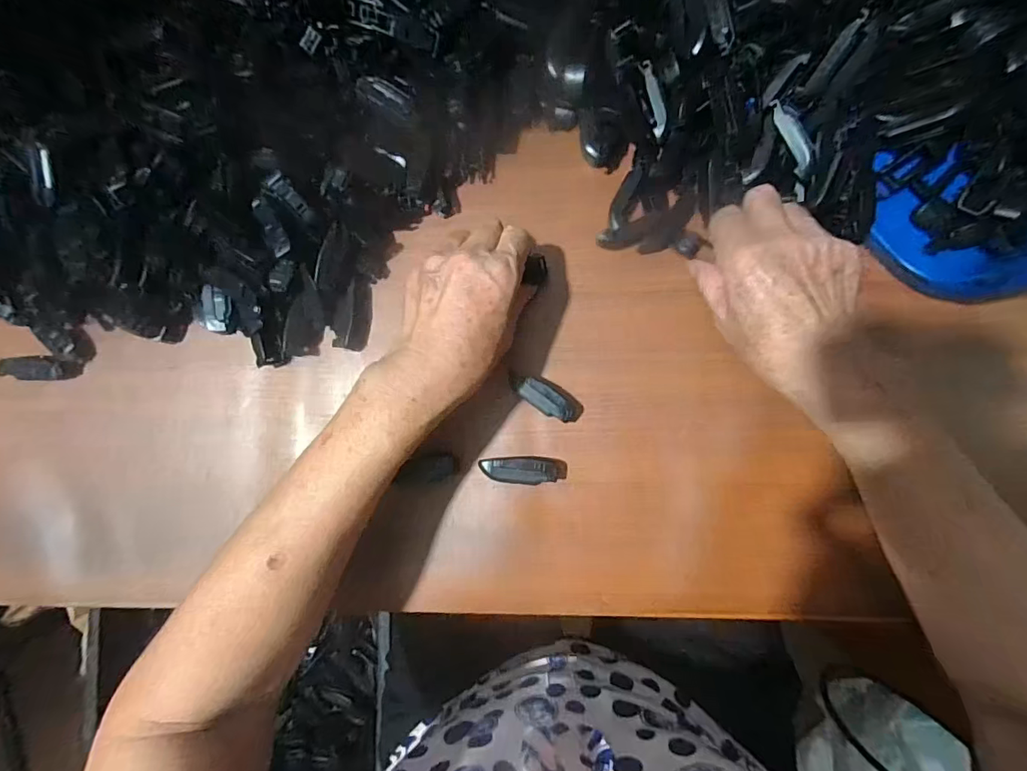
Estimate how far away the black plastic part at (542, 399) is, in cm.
34.3
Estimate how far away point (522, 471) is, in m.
0.33
